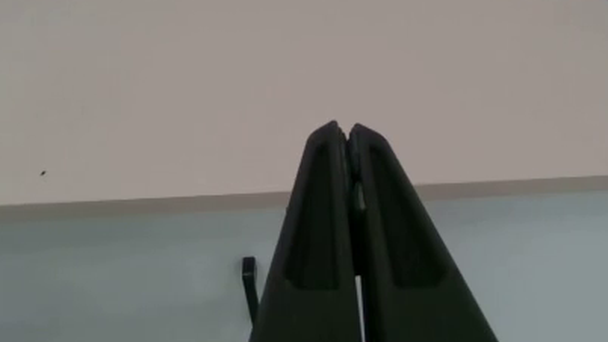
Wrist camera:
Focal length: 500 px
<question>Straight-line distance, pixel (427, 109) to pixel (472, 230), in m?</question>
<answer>Around 0.115 meters</answer>
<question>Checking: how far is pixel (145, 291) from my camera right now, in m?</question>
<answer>Around 0.497 meters</answer>
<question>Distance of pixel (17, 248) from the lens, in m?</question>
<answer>Around 0.451 meters</answer>
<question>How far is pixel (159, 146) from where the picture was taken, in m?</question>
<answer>Around 0.421 meters</answer>
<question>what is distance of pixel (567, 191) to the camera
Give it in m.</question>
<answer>Around 0.394 meters</answer>
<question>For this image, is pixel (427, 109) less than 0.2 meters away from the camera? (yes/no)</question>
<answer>No</answer>
